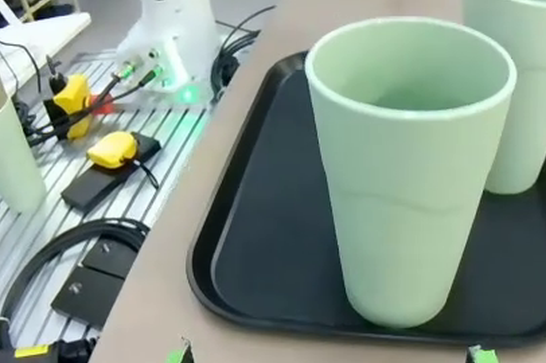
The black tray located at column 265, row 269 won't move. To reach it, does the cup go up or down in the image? Down
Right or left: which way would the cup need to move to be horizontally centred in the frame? Left
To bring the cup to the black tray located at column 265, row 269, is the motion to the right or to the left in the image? Left
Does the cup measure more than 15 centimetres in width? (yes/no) No
